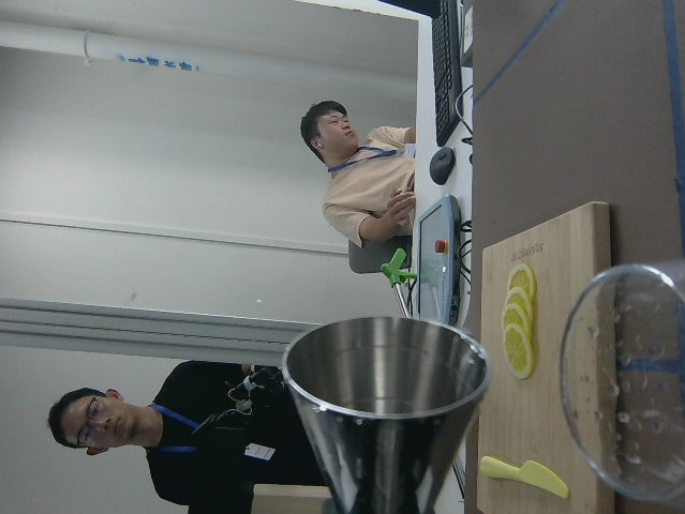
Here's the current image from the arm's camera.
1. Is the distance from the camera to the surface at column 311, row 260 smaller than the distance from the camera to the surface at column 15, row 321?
No.
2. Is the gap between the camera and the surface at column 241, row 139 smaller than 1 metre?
No.
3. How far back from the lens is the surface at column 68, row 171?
2.50 metres.
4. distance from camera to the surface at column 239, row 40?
2.36 metres.
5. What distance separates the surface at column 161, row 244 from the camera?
2.52 metres.
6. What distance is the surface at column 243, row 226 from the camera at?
2.61 metres.
